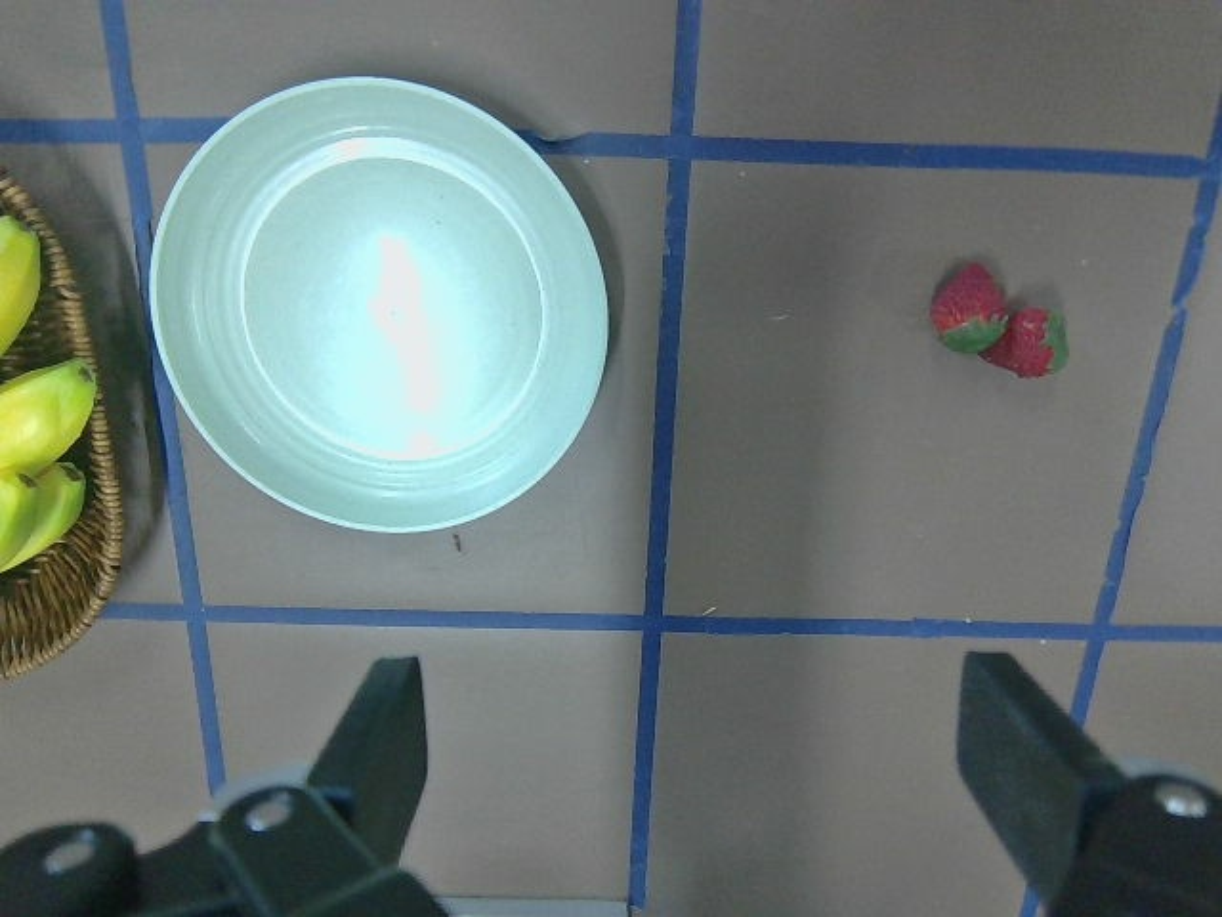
**Let me know whether the plate exceeds 10 centimetres in width. (yes/no)**
yes

**How far back from the lens is the strawberry at column 969, row 316?**
38.8 centimetres

**Can you tell whether the strawberry at column 969, row 316 is broader than 5 centimetres? (yes/no)**
no

